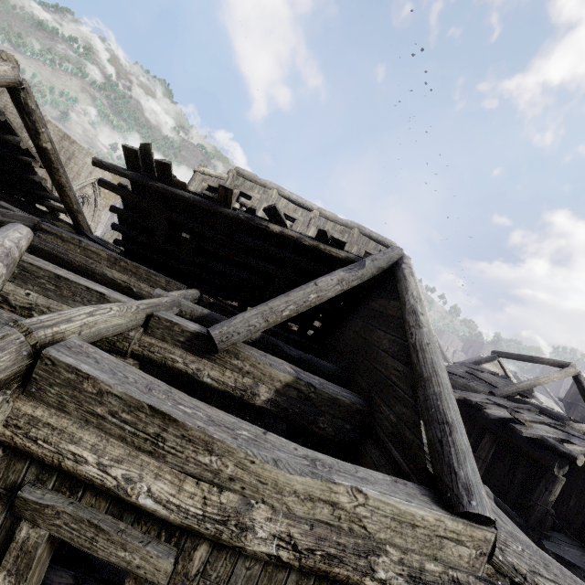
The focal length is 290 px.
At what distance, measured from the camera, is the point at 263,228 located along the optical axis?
288 inches

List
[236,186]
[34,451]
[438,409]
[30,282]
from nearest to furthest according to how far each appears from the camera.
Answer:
[34,451] < [438,409] < [30,282] < [236,186]

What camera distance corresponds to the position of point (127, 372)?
2.62 m

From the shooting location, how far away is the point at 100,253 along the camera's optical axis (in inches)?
329

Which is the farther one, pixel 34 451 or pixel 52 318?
pixel 52 318

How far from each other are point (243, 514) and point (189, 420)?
0.89 m

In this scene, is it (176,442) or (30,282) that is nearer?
(176,442)

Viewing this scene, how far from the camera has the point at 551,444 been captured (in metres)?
9.23

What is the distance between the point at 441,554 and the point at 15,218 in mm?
10820

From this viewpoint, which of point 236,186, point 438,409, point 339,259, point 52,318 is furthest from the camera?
point 236,186

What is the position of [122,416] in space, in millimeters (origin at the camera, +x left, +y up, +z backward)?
(1388, -1008, -2381)

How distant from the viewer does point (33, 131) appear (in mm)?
6934

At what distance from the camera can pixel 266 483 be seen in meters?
2.48

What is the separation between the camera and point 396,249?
6.77 m

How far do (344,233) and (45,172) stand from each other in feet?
60.7

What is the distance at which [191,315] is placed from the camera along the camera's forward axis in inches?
254

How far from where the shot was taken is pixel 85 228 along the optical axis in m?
10.0

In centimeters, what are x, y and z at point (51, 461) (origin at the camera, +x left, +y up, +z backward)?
(188, -132, -229)

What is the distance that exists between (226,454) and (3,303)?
4.47 meters

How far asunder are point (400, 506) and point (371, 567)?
20.7 inches

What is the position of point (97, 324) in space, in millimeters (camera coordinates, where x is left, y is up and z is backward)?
(2185, -353, -3275)

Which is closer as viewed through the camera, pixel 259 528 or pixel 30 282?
pixel 259 528

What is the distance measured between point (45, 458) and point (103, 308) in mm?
1722
